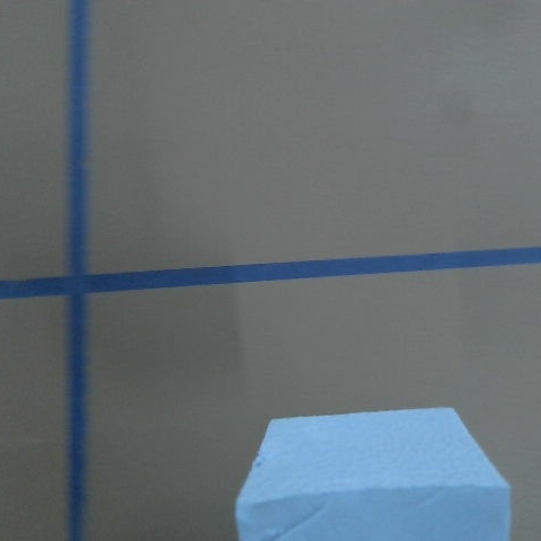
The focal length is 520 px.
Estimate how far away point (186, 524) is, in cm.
28.2
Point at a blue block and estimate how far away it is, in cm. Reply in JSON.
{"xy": [382, 476], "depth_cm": 12.8}
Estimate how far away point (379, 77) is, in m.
0.312
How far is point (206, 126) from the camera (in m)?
0.297
